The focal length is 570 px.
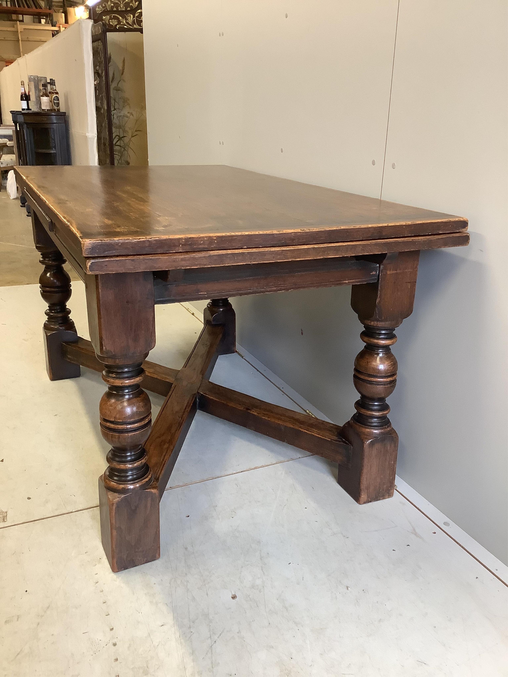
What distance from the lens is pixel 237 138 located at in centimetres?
197

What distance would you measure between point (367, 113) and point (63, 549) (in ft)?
3.65

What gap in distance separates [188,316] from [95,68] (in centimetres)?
369

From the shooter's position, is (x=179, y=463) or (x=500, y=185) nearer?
(x=500, y=185)

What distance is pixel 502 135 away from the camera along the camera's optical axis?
0.96 m

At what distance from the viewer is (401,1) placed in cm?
115

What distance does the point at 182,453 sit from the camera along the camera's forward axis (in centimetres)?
142

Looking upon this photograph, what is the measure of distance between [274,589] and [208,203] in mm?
707

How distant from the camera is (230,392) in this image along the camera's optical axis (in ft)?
4.90

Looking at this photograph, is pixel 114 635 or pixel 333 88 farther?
pixel 333 88

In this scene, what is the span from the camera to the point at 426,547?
1099 millimetres

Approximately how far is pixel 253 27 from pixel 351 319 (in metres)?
0.99

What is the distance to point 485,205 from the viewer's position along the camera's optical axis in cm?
102

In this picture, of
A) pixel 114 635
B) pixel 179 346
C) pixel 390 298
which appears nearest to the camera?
pixel 114 635

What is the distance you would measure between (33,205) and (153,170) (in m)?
0.43

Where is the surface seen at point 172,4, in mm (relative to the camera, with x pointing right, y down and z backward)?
(-331, -1363, -2332)

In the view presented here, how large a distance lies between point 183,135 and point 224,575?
76.7 inches

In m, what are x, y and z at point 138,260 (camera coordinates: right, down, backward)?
(-0.16, -0.11, -0.77)

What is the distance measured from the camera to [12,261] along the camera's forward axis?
3.37 meters

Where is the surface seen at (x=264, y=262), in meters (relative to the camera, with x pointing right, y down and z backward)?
(0.02, -0.12, -0.90)

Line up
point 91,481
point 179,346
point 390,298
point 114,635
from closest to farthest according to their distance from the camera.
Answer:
point 114,635 < point 390,298 < point 91,481 < point 179,346

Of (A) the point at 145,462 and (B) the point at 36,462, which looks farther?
(B) the point at 36,462

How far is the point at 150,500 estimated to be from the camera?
3.35 feet
